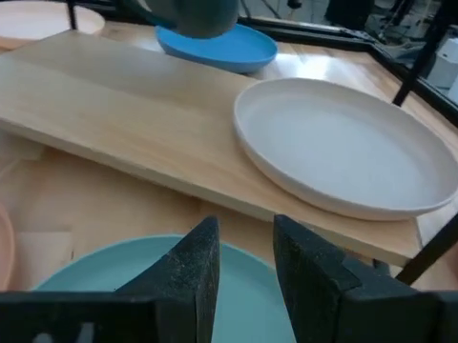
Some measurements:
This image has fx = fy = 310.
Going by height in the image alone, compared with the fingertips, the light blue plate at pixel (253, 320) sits lower.
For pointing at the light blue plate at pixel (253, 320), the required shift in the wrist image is down.
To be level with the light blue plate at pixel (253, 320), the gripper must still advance 5.4 cm.
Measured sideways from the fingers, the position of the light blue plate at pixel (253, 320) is 0.9 cm right.
